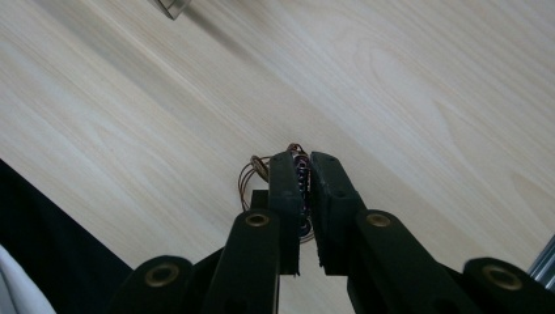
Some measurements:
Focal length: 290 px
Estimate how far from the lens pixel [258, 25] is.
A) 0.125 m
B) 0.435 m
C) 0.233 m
C
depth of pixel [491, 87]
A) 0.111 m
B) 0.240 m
B
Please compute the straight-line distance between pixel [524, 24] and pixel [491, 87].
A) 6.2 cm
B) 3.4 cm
A
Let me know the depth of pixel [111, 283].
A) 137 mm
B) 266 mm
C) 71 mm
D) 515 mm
B
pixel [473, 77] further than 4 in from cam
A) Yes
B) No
A
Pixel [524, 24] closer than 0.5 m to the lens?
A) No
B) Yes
B
